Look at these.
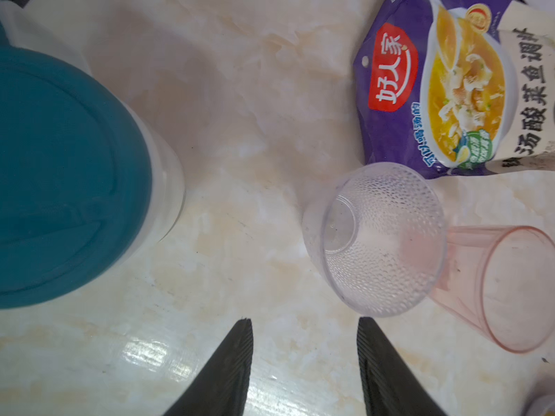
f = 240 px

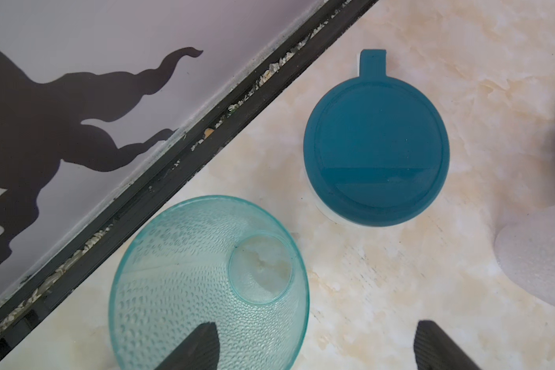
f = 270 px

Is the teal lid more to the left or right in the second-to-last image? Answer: Left
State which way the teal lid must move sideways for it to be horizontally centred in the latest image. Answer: Left
